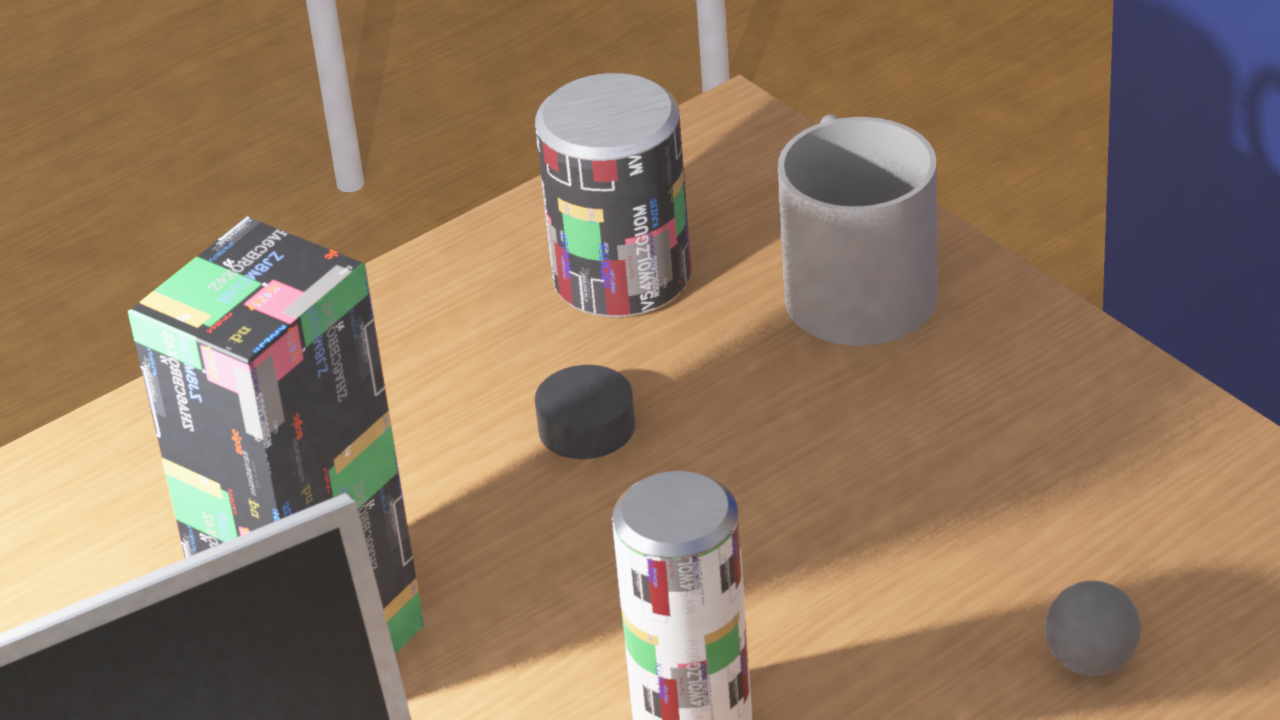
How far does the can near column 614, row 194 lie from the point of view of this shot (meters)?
1.53 m
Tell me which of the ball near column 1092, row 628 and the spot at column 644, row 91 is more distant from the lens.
The spot at column 644, row 91
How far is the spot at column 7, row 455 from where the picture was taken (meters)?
1.54 m
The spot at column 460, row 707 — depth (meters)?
1.38 m
